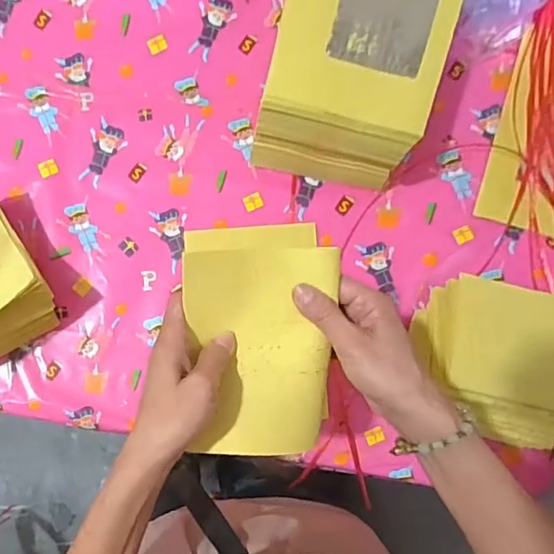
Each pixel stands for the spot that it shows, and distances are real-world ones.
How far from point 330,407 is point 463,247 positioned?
0.796 feet

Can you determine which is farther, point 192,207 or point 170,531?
point 192,207

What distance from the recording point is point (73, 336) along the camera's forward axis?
0.60 meters

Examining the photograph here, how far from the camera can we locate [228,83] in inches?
26.73

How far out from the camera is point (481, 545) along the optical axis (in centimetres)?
38.6

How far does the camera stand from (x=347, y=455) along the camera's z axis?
0.63 m

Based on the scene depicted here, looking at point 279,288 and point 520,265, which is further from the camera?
point 520,265

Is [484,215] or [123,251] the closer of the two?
[123,251]

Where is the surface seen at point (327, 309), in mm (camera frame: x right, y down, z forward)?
(33, 25, 399)

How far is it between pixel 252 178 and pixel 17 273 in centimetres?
29.8

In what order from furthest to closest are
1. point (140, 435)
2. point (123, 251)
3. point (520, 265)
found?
point (520, 265), point (123, 251), point (140, 435)

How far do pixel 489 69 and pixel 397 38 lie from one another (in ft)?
0.69

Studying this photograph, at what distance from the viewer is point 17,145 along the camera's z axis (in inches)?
24.73

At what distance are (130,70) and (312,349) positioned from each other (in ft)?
1.47

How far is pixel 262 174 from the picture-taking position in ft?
2.20

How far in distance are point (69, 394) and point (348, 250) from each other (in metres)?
0.38

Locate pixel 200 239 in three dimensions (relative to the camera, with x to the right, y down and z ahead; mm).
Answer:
(-95, -42, 645)

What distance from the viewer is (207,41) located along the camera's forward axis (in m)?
0.68

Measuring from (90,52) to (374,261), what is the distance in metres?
0.42

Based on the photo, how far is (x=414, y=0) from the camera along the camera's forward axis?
22.31 inches

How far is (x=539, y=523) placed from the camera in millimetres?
368

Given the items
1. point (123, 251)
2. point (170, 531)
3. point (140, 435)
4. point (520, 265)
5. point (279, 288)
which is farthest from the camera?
point (520, 265)

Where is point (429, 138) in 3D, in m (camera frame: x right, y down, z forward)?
(0.171, -0.157, 0.707)
